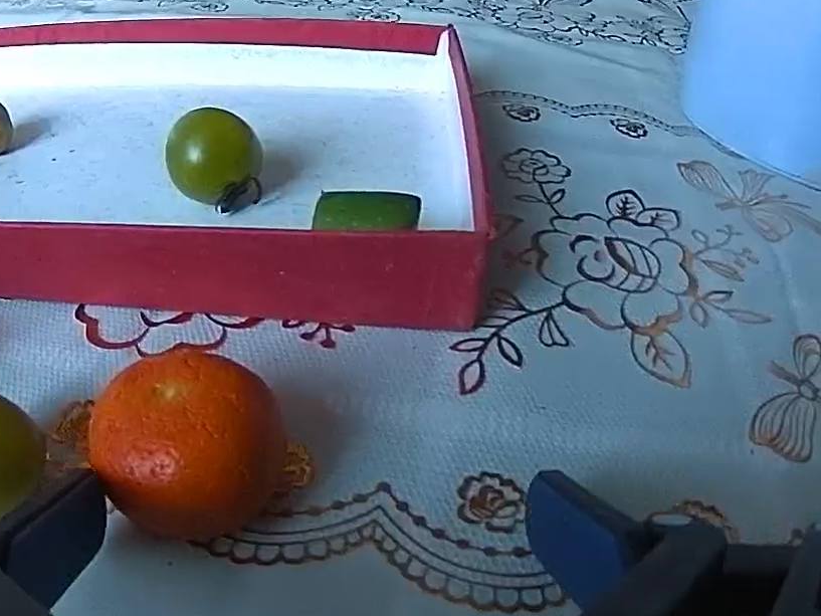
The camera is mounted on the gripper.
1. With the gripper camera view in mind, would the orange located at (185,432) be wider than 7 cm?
no
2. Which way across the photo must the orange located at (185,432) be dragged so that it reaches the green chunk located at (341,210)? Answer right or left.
right
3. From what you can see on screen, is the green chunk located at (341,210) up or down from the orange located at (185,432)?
up
